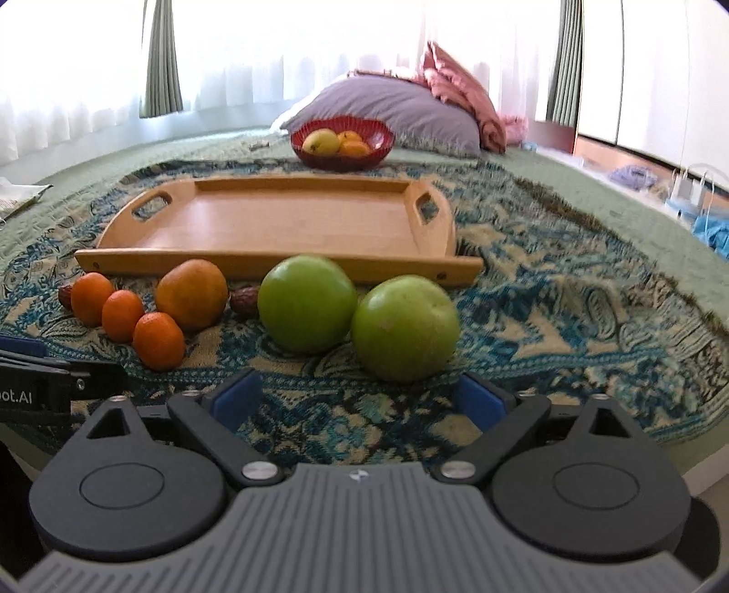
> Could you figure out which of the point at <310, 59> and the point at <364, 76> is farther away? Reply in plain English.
Comparing the point at <364, 76> and the point at <310, 59>, the more distant object is the point at <310, 59>.
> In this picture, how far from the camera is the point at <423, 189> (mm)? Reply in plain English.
Relative to the camera, the point at <423, 189> sits at a depth of 397 mm.
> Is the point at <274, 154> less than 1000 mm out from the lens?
Yep.
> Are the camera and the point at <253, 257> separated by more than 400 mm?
Nope.
